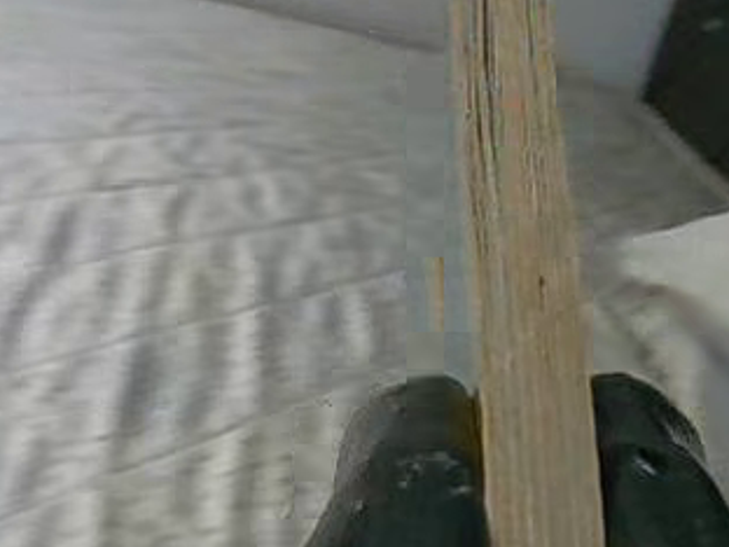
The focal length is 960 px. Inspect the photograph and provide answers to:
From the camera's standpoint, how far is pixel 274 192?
822 millimetres

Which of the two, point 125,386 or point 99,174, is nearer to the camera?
point 125,386

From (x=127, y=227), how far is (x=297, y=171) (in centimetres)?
21.3

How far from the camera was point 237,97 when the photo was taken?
40.14 inches

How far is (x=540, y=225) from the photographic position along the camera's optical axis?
79 millimetres

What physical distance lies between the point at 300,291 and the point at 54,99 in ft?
1.185

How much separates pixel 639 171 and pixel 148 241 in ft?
2.155

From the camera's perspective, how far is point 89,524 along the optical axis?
434 mm

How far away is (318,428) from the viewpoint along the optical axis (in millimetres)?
538

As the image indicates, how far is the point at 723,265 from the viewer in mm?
638

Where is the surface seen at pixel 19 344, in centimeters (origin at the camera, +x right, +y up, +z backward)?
(-19.3, -4.1, -55.0)

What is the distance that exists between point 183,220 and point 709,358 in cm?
39.6

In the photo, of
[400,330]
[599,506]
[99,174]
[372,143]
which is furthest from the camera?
[372,143]

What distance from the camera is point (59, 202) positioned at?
2.350 ft

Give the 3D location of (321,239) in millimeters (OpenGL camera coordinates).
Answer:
(-33, 25, -759)

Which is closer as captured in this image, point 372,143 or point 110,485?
point 110,485

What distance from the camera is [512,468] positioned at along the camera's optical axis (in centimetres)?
6.7

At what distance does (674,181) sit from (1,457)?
876mm

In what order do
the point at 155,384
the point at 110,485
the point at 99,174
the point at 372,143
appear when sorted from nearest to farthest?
1. the point at 110,485
2. the point at 155,384
3. the point at 99,174
4. the point at 372,143

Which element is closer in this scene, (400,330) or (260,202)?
(400,330)

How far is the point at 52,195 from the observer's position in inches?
28.58

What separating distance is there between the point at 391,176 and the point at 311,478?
472 mm

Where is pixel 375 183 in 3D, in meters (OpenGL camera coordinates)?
(0.011, 0.082, -0.894)
